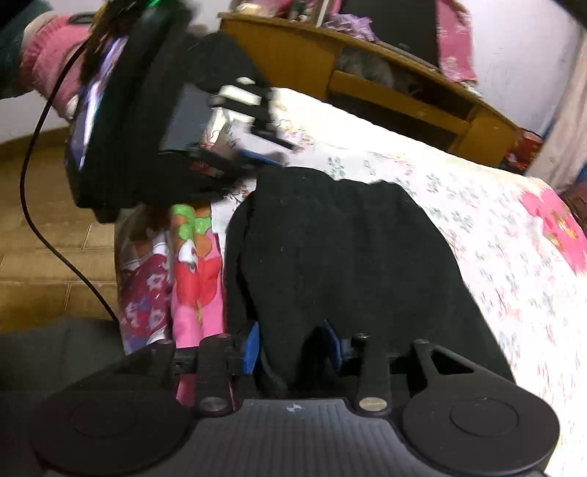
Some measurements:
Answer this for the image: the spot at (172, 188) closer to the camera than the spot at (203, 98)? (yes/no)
no
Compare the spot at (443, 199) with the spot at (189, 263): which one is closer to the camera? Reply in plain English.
The spot at (189, 263) is closest.
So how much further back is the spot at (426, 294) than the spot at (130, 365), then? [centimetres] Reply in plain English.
About 15.1 centimetres.
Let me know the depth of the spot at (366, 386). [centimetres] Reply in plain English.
Looks like 6.2 centimetres.
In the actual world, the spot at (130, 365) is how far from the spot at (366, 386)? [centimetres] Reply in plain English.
About 6.9 centimetres apart.
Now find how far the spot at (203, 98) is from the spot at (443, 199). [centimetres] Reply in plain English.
About 36.7 centimetres, straight-line.
